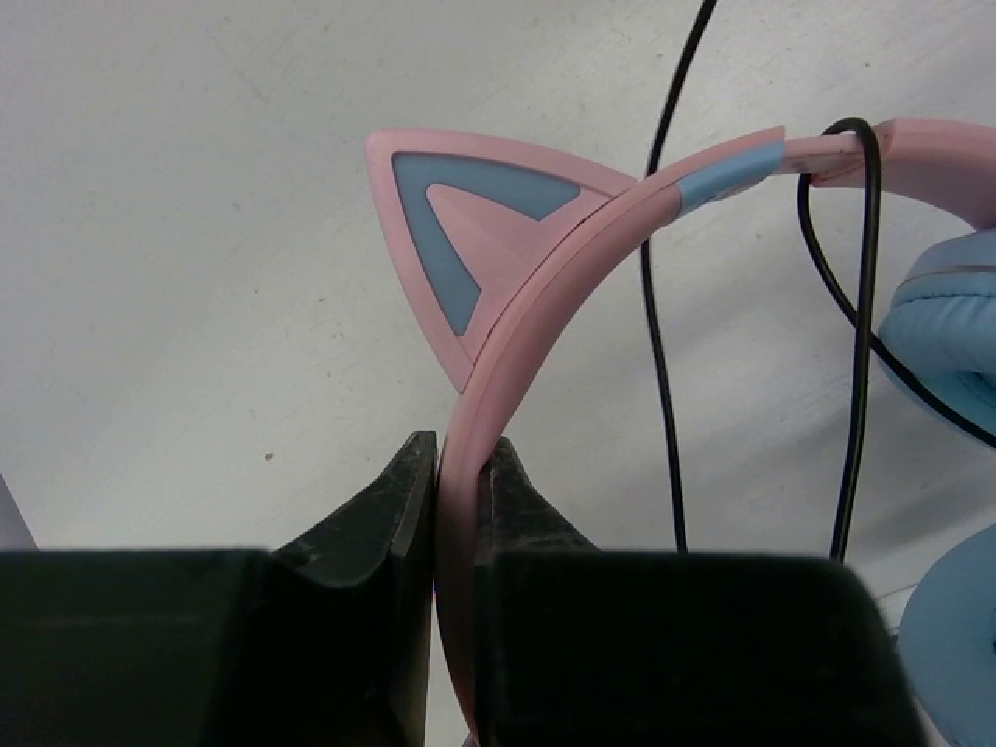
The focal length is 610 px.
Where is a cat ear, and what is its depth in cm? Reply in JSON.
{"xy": [475, 209], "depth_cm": 11.9}
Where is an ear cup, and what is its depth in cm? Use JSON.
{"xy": [939, 327], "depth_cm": 13.5}
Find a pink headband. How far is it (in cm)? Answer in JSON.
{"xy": [534, 268], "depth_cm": 12.0}
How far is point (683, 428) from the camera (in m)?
0.286
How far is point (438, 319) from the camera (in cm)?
12.0
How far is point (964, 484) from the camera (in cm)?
24.8
